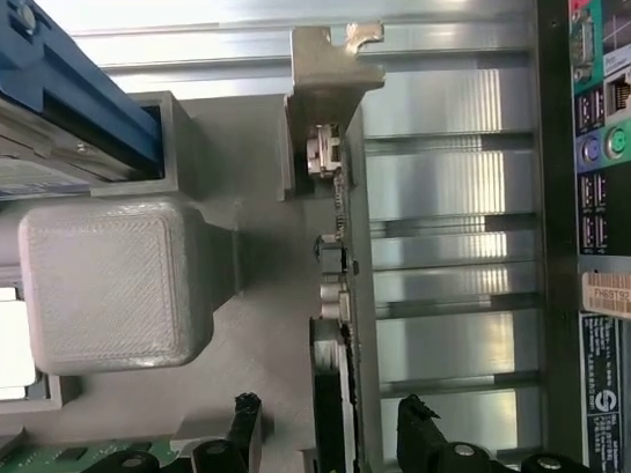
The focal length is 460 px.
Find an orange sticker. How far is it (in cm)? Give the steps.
Pixel: (618, 294)
Endpoints: (614, 315), (616, 272)
Span in pixels = sqrt((616 - 614)**2 + (315 - 272)**2) = 43 px
True span ~ 1.8 cm
Distance from the camera = focal length * true span / span in pixels = 460 * 1.8 / 43 = 19.3 cm
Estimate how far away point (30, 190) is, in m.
0.183
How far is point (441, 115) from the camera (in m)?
0.219
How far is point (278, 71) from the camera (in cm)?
21.6
